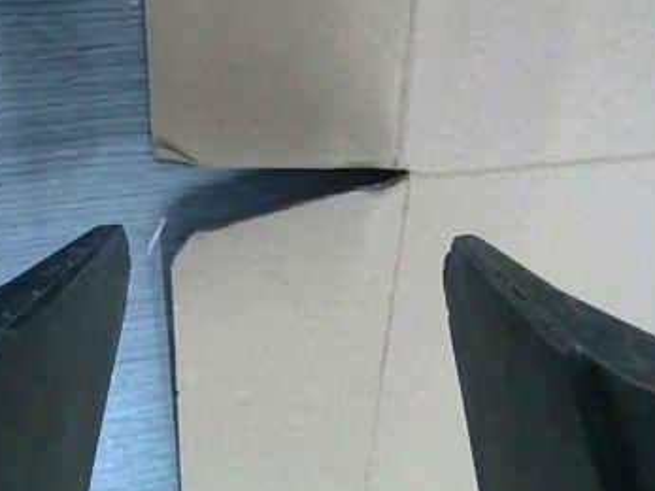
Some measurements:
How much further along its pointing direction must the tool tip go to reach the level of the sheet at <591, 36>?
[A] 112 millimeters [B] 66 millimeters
B

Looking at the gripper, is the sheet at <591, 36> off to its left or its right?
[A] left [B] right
B

